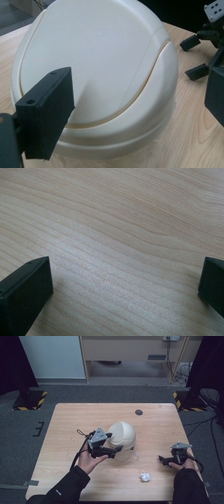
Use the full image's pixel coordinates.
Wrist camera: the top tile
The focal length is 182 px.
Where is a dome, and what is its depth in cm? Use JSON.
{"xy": [98, 58], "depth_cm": 11.6}
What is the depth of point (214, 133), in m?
0.264
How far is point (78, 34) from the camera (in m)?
0.122
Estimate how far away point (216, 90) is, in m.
0.090
